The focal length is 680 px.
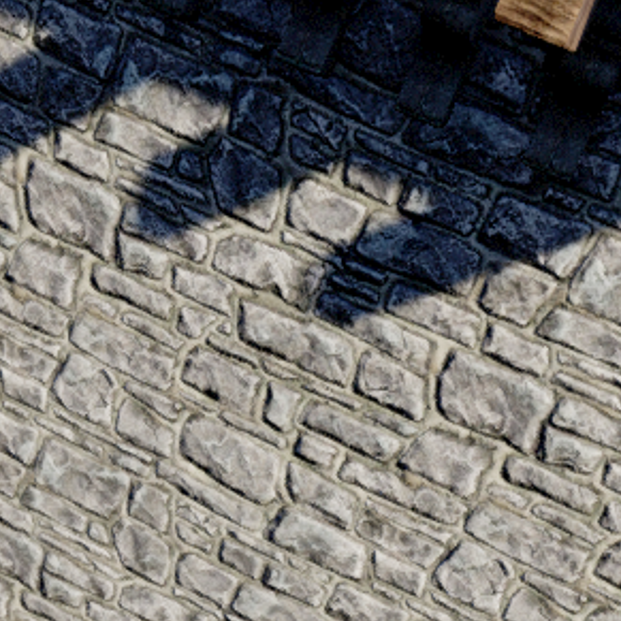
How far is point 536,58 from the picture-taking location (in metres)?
3.95

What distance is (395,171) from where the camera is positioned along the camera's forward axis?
4.56 meters

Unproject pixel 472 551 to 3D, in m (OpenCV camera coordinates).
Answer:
(1.28, 1.86, 5.29)

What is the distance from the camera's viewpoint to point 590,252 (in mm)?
4195

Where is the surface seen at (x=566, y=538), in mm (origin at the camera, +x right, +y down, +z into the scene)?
(1919, 1695, 4939)

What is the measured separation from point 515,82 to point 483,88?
0.68ft

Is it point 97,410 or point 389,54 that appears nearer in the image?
point 389,54

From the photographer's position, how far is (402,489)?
536cm

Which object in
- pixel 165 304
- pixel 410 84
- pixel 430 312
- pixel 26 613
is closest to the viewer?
pixel 410 84

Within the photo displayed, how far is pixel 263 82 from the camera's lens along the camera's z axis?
4.73 m

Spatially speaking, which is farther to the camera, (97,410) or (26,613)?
(26,613)

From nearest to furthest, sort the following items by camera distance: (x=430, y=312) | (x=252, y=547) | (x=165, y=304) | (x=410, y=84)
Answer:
(x=410, y=84) → (x=430, y=312) → (x=165, y=304) → (x=252, y=547)

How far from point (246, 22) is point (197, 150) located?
3.20ft

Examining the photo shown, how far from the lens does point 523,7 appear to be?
7.62 feet

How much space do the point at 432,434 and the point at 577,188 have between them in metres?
2.12

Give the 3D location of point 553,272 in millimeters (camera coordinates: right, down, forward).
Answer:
(1630, -261, 4335)

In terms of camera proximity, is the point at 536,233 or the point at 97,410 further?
the point at 97,410

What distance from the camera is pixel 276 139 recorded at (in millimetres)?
4831

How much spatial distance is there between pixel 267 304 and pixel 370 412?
1125mm

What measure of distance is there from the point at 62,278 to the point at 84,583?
9.70 ft

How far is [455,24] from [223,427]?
3.63 metres

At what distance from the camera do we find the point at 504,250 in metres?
4.43

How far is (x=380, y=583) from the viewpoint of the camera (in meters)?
5.73
